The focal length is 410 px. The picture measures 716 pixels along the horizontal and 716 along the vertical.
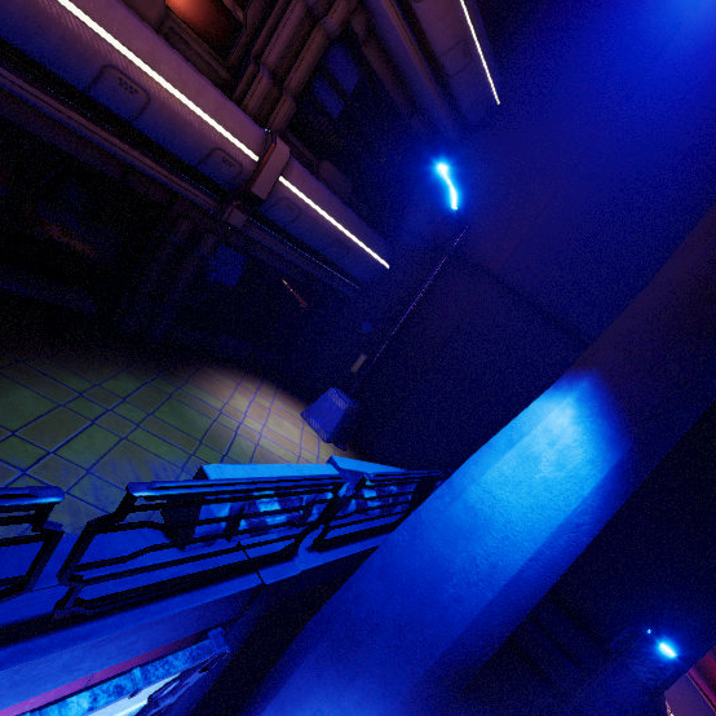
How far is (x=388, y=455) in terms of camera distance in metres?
10.5

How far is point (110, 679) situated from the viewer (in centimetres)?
302

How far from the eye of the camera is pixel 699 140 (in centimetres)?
916

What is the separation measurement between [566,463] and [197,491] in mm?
4192

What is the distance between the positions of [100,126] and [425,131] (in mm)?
7626

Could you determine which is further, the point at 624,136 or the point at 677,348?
the point at 624,136

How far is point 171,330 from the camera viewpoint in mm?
9099

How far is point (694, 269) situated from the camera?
5.84 m

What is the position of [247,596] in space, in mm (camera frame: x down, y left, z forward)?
(2509, 1165, 4243)

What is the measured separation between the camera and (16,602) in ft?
9.19

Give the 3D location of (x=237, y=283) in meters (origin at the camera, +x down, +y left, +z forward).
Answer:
(-1.76, 2.90, 9.85)

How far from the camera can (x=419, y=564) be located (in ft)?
14.7

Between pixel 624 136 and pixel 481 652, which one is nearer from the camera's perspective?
pixel 481 652

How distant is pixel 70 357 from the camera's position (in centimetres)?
639

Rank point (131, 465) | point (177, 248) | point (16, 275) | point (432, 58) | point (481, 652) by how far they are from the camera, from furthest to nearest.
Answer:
point (432, 58), point (177, 248), point (16, 275), point (131, 465), point (481, 652)

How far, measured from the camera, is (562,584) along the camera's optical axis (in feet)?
29.9

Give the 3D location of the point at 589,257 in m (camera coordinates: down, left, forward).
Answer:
(-2.25, -5.24, 9.61)

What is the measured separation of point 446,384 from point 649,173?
6.28 metres

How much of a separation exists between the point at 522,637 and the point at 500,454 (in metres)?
6.11

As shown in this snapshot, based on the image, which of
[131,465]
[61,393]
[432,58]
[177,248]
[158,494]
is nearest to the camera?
[158,494]

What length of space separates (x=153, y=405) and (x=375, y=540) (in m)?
4.19

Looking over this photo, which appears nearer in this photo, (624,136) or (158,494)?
(158,494)

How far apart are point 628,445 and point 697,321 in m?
2.01
